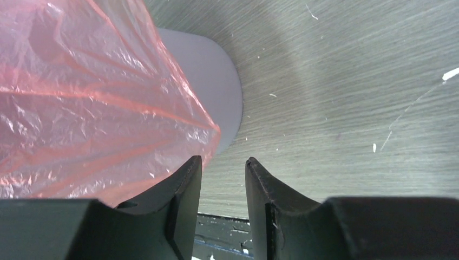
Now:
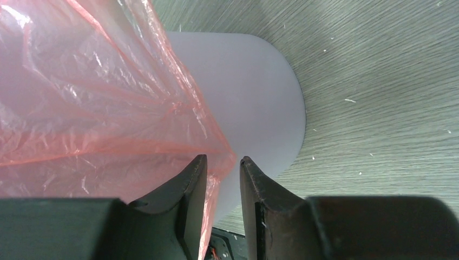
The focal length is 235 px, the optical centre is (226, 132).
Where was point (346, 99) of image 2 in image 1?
[270, 94]
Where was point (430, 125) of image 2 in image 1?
[317, 114]
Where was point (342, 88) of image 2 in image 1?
[268, 86]
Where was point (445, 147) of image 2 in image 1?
[324, 129]
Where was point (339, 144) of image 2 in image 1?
[264, 127]
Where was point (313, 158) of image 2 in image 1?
[246, 139]
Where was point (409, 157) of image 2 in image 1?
[305, 136]
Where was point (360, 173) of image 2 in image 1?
[277, 149]
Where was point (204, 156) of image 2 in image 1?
moved
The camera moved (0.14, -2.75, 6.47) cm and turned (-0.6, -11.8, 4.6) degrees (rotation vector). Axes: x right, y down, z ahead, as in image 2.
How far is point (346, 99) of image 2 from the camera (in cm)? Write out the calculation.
Same point in image 1: (270, 94)
Lens distortion: small
Without the rotation = (270, 94) rotated by (0.6, 11.8, -4.6) degrees = (319, 83)
Disparity in x = 319 - 346 = -27 px
Pixels from centre = 319 - 226 = 93 px
Depth = (focal length * move right - pixels from centre * move ahead) / disparity = (235 * 0.14 - 93 * 6.47) / (-27) = (32.9 - 601.71) / (-27) = -568.81 / (-27) = 21.1 cm
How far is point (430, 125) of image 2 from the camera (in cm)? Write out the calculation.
Same point in image 1: (317, 114)
Lens distortion: small
Without the rotation = (317, 114) rotated by (0.6, 11.8, -4.6) degrees = (376, 99)
Disparity in x = 376 - 430 = -54 px
Pixels from centre = 376 - 226 = 150 px
Depth = (focal length * move right - pixels from centre * move ahead) / disparity = (235 * 0.14 - 150 * 6.47) / (-54) = (32.9 - 970.5) / (-54) = -937.6 / (-54) = 17.4 cm
